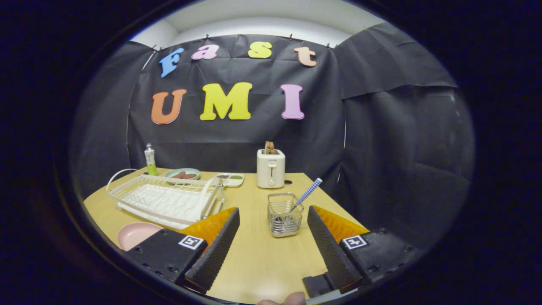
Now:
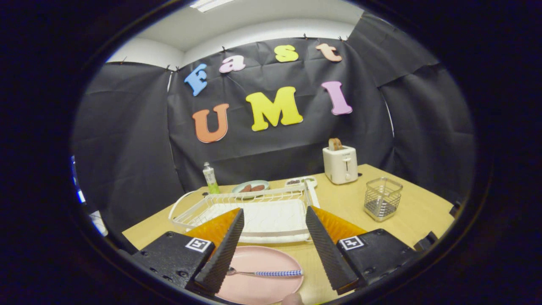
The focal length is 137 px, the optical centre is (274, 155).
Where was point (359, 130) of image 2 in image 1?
[306, 138]
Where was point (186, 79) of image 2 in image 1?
[161, 60]
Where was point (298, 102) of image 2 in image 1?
[250, 99]
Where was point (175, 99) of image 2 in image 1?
[145, 78]
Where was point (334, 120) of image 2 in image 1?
[282, 123]
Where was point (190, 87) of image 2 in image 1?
[161, 68]
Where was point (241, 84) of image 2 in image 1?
[204, 73]
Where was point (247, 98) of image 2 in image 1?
[204, 87]
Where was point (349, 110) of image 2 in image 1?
[301, 116]
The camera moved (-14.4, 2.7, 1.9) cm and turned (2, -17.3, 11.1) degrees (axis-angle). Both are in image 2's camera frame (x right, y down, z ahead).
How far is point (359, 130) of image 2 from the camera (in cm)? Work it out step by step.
In image 1: (306, 138)
Lens distortion: too large to triangulate
Depth by eye ≈ 83.0 cm
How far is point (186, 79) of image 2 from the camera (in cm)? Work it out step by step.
In image 1: (161, 60)
Lens distortion: too large to triangulate
Depth by eye ≈ 84.2 cm
